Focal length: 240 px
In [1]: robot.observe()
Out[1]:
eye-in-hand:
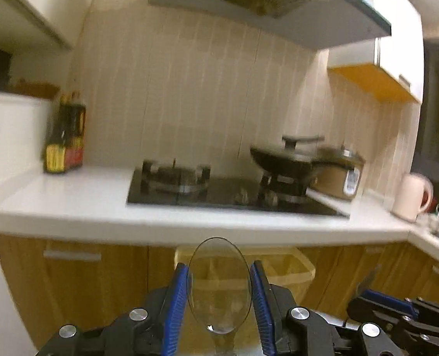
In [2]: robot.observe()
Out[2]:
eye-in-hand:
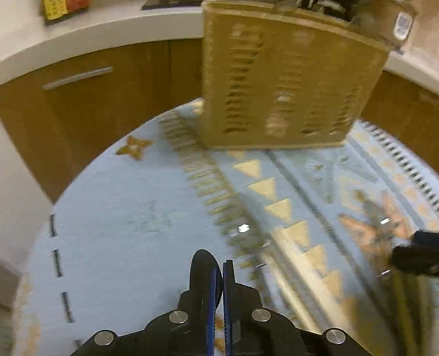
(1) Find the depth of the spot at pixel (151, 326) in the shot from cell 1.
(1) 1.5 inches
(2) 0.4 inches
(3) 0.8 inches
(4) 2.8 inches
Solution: (4)
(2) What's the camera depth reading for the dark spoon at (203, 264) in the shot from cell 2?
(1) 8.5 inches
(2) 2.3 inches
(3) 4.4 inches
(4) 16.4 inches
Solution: (3)
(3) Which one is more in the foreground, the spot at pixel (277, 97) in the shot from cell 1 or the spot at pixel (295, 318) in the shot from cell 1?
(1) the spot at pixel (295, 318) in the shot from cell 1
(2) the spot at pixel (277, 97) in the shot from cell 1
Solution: (1)
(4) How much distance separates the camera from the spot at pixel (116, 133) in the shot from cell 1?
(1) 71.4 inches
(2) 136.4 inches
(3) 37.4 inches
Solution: (3)
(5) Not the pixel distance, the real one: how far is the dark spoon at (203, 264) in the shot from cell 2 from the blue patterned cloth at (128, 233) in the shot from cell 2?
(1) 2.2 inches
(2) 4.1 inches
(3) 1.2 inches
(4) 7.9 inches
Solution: (2)
